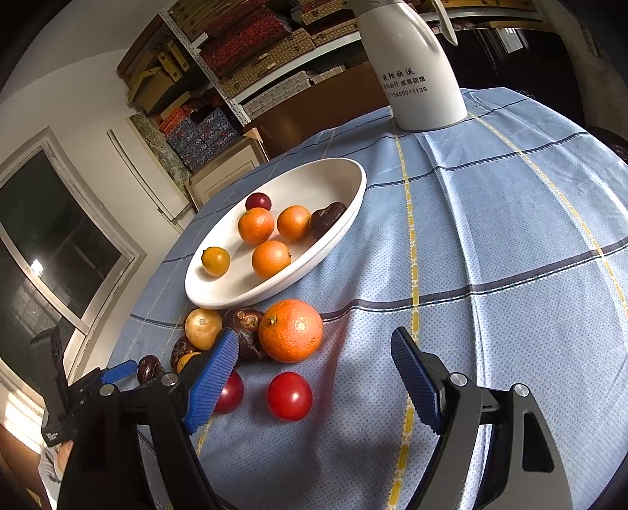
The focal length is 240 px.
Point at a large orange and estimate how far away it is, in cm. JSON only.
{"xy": [291, 326], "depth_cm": 14.9}
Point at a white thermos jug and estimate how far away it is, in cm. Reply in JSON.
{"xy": [400, 71], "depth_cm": 26.8}
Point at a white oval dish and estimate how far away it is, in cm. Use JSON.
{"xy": [314, 184], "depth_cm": 33.7}
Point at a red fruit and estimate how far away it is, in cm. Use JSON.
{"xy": [289, 395], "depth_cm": 12.5}
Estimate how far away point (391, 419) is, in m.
0.108
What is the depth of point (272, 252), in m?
0.216
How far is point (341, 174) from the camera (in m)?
0.294
